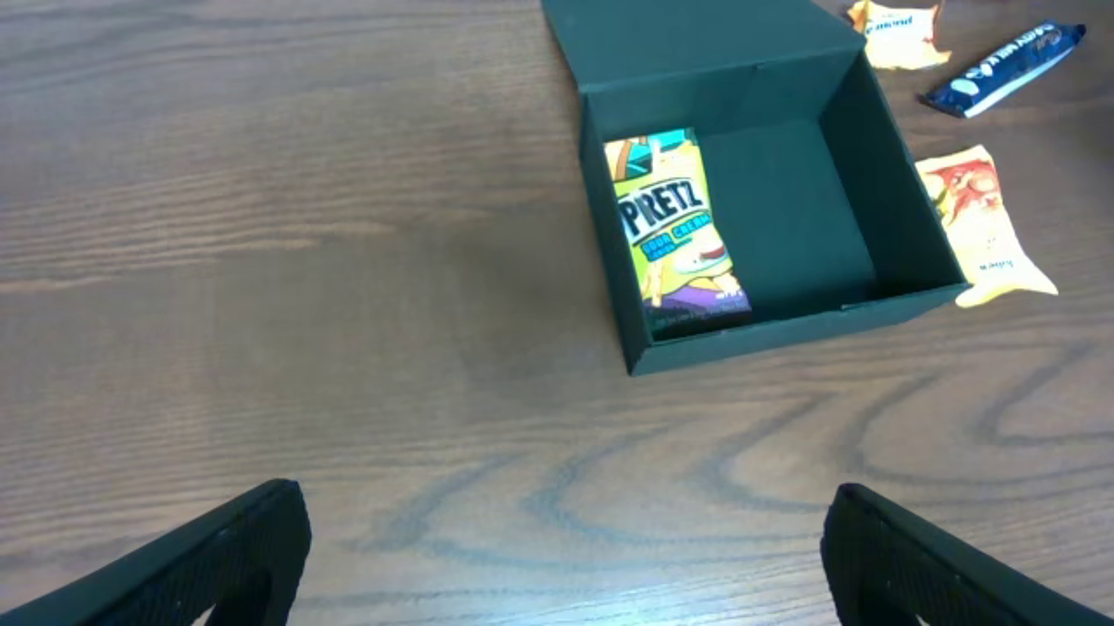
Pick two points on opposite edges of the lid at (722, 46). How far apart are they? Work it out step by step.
Actual size ~ 20.8 cm
Opposite edges: (561, 46), (862, 46)
Size in the image = 862 - 561 = 301 px
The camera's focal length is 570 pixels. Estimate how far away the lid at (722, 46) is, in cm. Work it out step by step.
Depth = focal length * actual size / size in the image = 570 * 20.8 / 301 = 39.4 cm
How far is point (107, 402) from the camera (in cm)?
39.4
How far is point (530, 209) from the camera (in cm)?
43.5
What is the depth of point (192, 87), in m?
0.473
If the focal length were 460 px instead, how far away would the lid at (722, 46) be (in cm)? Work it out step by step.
Depth = focal length * actual size / size in the image = 460 * 20.8 / 301 = 31.8 cm
